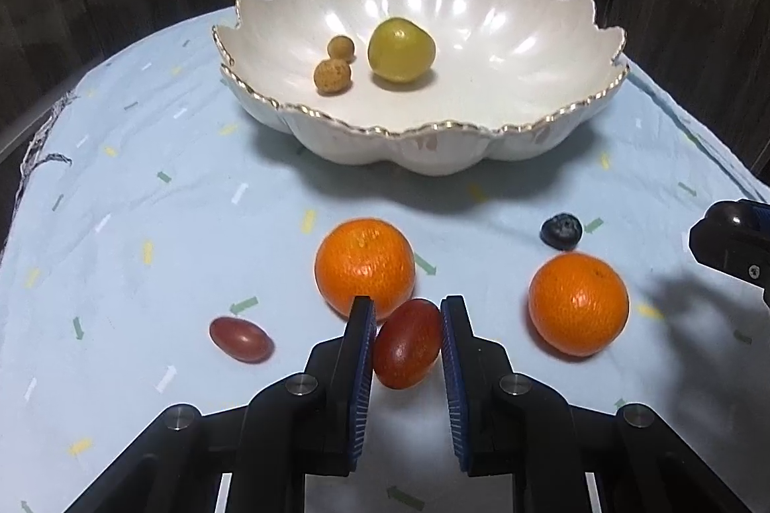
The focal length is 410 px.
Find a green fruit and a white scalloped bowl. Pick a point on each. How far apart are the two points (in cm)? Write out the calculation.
Green fruit: at (402, 51), depth ≈ 26.2 cm
White scalloped bowl: at (524, 66), depth ≈ 30.8 cm
Gap across the image ≈ 9.9 cm
Depth gap = 30.8 - 26.2 = 4.6 cm
Total distance = √(gap across the image² + depth gap²) = √(9.9² + 4.6²) = 10.9 cm
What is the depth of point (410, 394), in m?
0.155
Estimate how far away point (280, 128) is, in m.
0.217
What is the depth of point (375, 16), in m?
0.346
